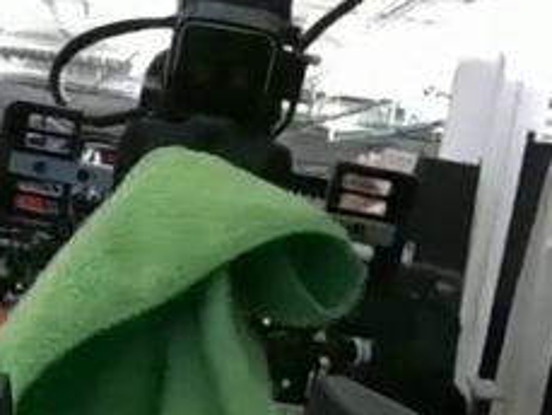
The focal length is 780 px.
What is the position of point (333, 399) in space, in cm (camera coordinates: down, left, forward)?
(2.4, -0.7, 10.0)

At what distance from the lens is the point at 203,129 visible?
36.3cm

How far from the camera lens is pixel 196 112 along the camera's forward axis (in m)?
0.366

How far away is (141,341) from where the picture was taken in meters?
0.177

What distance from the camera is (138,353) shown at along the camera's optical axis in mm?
176

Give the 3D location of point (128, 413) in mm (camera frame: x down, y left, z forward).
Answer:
(46, 33, 171)

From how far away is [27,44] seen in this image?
17.867ft

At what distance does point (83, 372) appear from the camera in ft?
0.556

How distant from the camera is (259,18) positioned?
36.8cm

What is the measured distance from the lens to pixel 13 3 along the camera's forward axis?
5.413m

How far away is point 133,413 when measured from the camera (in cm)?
17.1
